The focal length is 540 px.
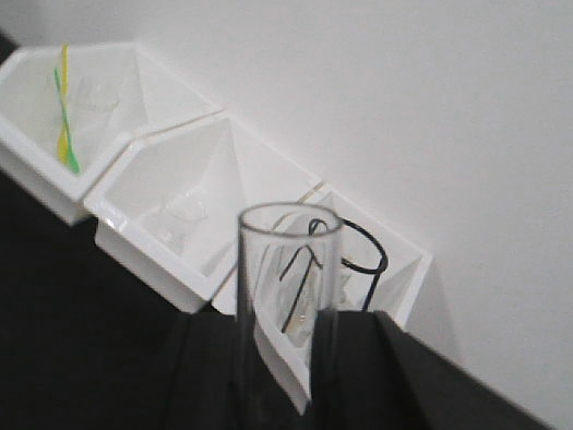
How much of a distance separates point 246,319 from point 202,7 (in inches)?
24.41

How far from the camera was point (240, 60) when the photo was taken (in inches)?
25.89

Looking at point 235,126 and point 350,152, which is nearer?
point 350,152

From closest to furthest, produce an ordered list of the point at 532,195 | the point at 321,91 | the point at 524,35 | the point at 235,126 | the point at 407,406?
the point at 407,406 < the point at 524,35 < the point at 532,195 < the point at 321,91 < the point at 235,126

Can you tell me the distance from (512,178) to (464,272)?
12.3cm

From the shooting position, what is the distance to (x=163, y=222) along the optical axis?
62.0cm

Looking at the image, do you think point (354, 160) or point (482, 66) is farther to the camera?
point (354, 160)

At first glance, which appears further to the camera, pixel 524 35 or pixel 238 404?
pixel 524 35

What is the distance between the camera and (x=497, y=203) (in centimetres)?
59.4

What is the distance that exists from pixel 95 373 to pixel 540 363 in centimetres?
48.7

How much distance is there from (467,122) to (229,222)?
1.017ft

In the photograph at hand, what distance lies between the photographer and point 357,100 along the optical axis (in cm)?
61.7

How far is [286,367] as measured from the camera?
0.480 feet

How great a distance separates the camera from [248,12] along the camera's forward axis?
25.00 inches

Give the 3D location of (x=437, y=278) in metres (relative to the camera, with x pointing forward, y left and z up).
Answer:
(0.649, -0.179, -0.076)

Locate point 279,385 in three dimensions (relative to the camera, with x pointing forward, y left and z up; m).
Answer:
(0.110, 0.001, -0.035)

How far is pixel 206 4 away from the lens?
65.2cm

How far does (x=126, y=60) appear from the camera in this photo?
2.289ft

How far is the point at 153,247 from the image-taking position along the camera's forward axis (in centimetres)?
51.3

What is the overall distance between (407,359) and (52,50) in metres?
0.608

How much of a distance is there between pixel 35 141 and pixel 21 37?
27.0 cm

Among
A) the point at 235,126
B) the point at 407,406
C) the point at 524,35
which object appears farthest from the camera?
the point at 235,126

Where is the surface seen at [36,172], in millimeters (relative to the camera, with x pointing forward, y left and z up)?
(567, 262, 44)
